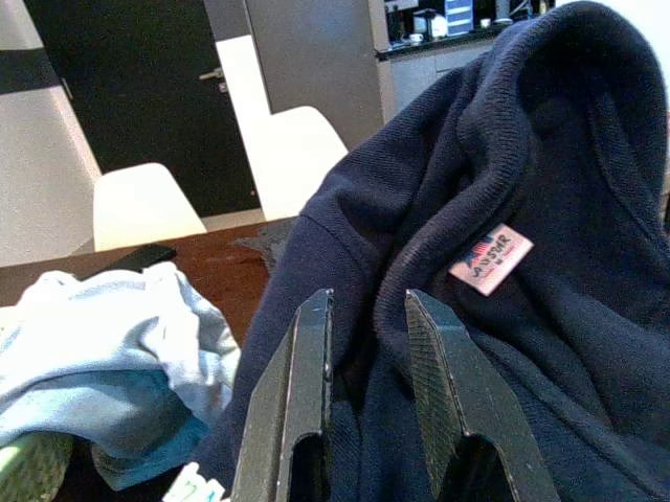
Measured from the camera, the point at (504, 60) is 5 in away.
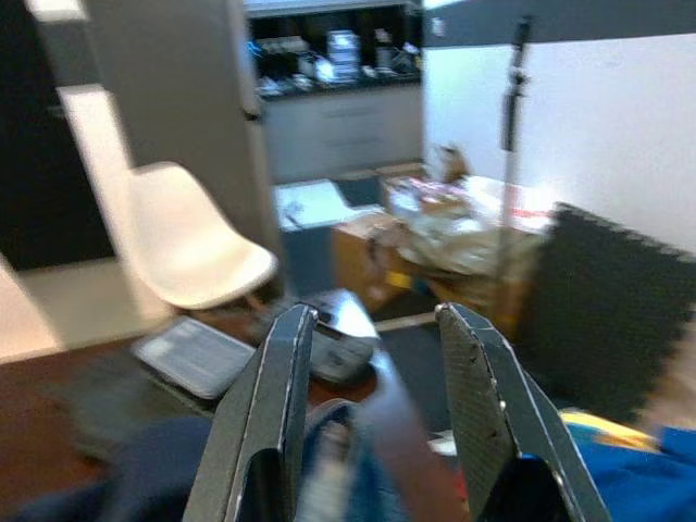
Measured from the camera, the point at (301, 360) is 3 in away.
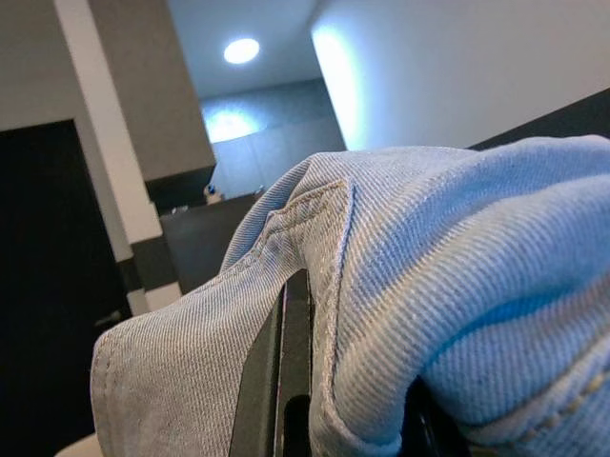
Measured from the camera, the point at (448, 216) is 3 in away.
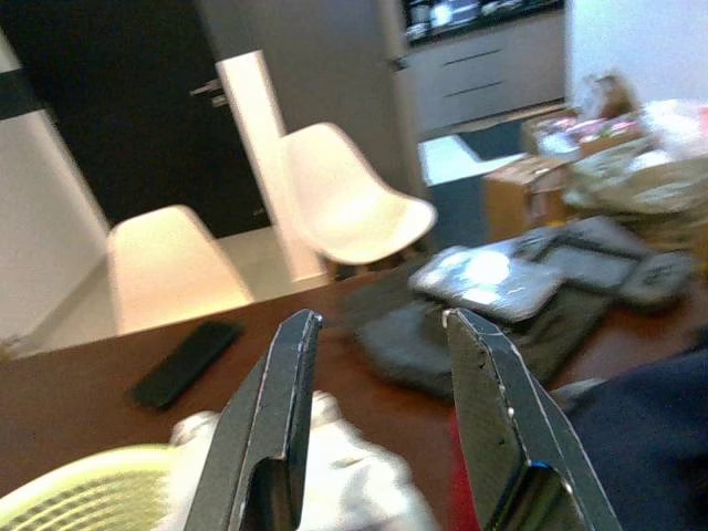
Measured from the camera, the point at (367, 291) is 24 in away.
